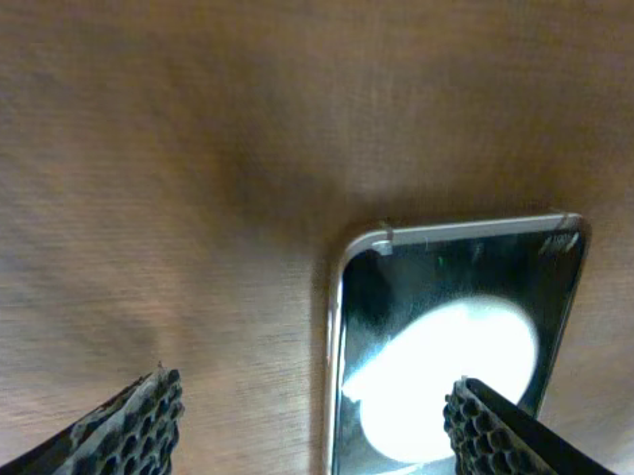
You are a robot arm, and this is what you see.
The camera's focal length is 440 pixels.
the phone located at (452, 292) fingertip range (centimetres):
4.3
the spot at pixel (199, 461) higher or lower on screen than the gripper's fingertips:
lower
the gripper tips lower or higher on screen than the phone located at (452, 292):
lower
